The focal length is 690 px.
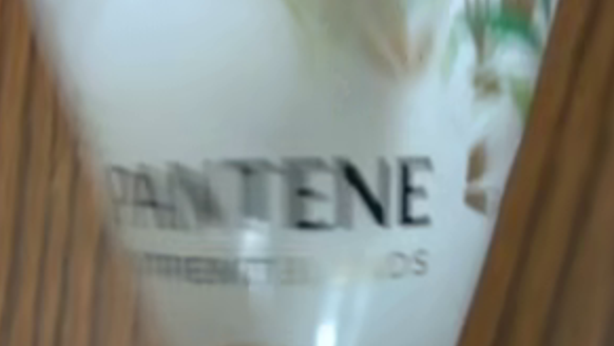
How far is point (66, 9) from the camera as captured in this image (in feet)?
0.476

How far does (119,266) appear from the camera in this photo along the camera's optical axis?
0.152 metres

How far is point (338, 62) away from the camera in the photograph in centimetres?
11.3

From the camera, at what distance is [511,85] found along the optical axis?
12.9 centimetres

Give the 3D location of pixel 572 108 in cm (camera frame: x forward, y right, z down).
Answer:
(13.2, 5.1, -1.2)

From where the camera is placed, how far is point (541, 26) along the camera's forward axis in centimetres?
13.2

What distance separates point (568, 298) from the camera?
0.130 meters

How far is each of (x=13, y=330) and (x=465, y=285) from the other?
103 mm

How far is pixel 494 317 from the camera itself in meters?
0.133

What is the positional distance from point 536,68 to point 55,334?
11.8cm

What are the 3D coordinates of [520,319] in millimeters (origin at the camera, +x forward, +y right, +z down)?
(132, 42, 29)

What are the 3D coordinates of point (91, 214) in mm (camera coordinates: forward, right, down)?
(154, -48, 9)

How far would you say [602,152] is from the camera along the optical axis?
13.0 centimetres

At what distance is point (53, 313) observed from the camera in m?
0.155

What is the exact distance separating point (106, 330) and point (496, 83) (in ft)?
0.322
